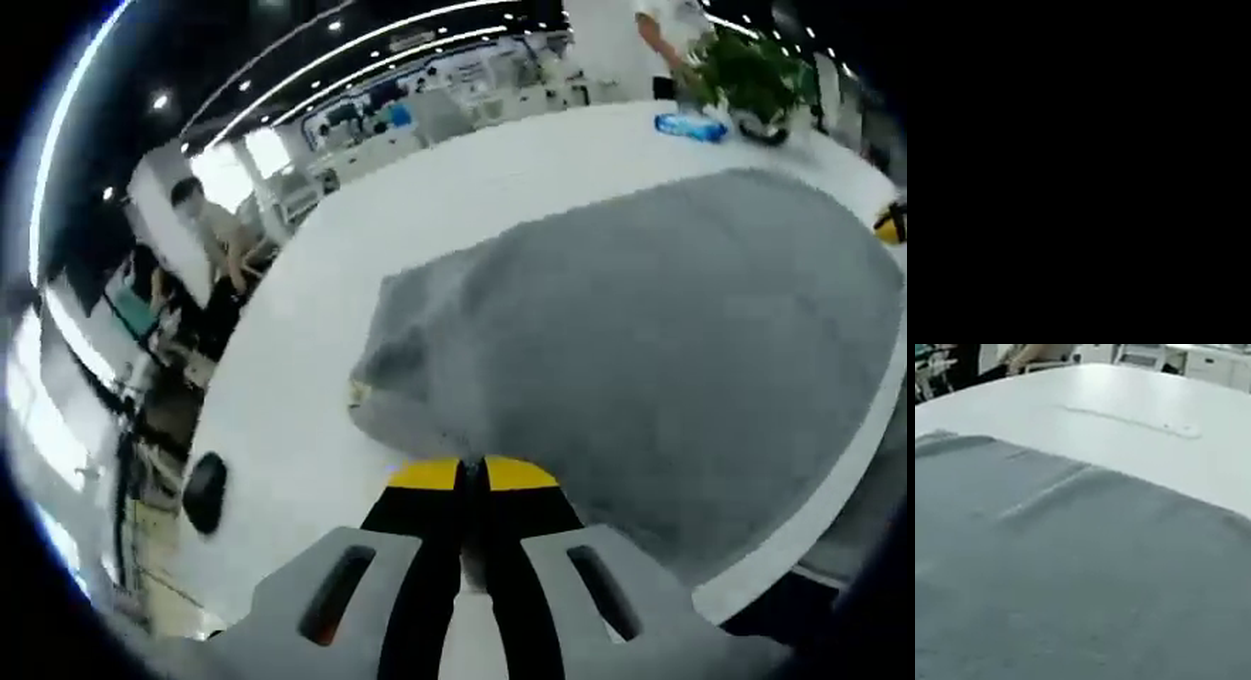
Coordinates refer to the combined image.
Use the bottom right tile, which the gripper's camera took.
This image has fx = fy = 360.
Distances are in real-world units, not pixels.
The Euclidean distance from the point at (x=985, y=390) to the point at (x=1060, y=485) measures 64.4 centimetres.
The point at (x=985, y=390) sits 87.6 centimetres from the camera.
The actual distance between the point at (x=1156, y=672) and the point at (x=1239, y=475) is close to 31.0 centimetres.
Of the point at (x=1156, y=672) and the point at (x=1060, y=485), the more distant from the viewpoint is the point at (x=1060, y=485).
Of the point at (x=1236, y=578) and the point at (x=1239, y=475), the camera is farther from the point at (x=1239, y=475).
